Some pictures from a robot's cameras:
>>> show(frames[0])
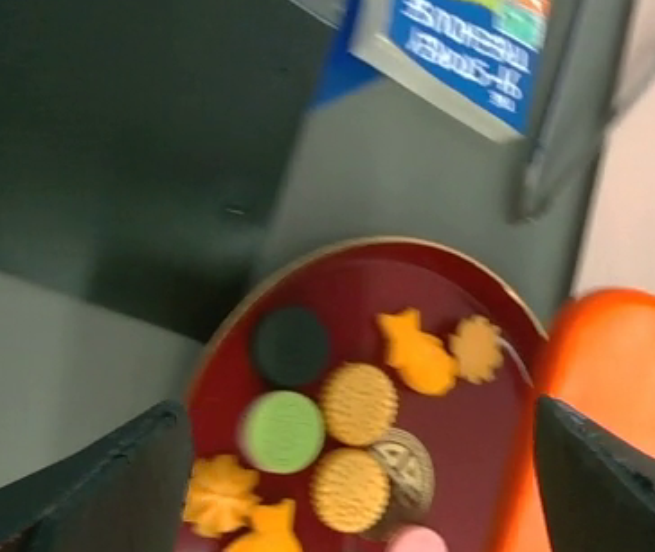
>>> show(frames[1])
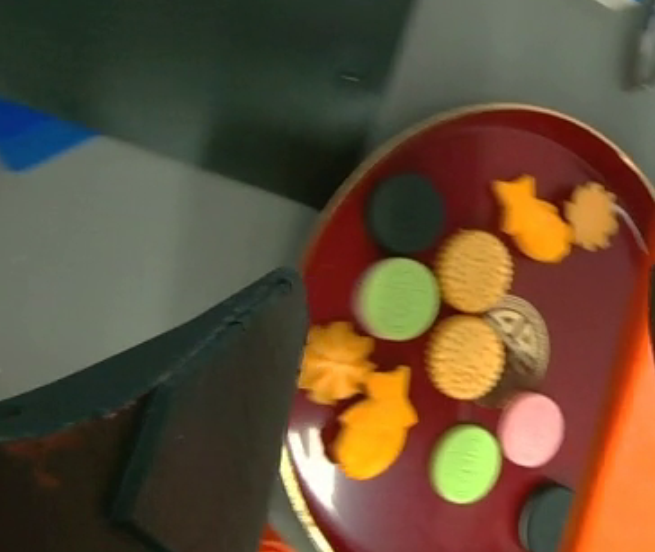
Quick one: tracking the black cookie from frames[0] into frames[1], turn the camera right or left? right
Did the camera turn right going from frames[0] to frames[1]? no
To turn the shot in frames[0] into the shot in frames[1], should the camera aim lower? yes
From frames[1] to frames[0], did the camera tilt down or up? up
